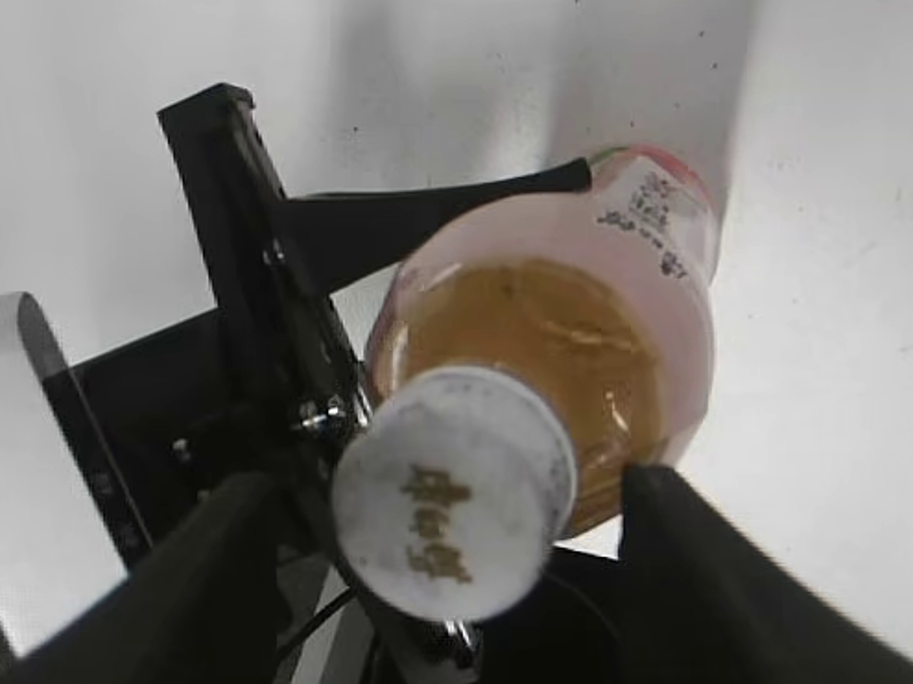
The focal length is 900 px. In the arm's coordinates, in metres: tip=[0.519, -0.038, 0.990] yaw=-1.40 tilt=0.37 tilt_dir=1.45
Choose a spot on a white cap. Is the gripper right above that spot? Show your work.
White cap: at (456, 491)
Going straight down, the gripper lands at: (449, 536)
Error right in the image ≈ 0.006 m
Error up in the image ≈ 0.014 m
Image right, in the arm's axes = (cos(yaw), sin(yaw)) = (cos(-1.40), sin(-1.40)) = (0.170, -0.985)
Image up, in the arm's axes = (-sin(yaw), cos(yaw)) = (0.985, 0.170)
Move = error right · image right + error up · image up = 0.006 · (0.170, -0.985) + 0.014 · (0.985, 0.170) = (0.015, -0.004) m
Goal = tip + move = (0.519, -0.038) + (0.015, -0.004) = (0.534, -0.042) m
Length of the move = √(0.015² + (-0.004)²) = 0.016 m
Lined up (within 0.02 m)? 0.016 < 0.02, so yes
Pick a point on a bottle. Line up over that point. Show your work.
Bottle: at (541, 342)
Going straight down, the gripper lands at: (449, 536)
Error right in the image ≈ 0.007 m
Error up in the image ≈ 0.021 m
Image right, in the arm's axes = (cos(yaw), sin(yaw)) = (cos(-1.40), sin(-1.40)) = (0.170, -0.985)
Image up, in the arm's axes = (-sin(yaw), cos(yaw)) = (0.985, 0.170)
Move = error right · image right + error up · image up = 0.007 · (0.170, -0.985) + 0.021 · (0.985, 0.170) = (0.022, -0.003) m
Goal = tip + move = (0.519, -0.038) + (0.022, -0.003) = (0.541, -0.041) m
Length of the move = √(0.022² + (-0.003)²) = 0.022 m
Lined up before the move (within 0.02 m)? 0.022 ≥ 0.02, so no
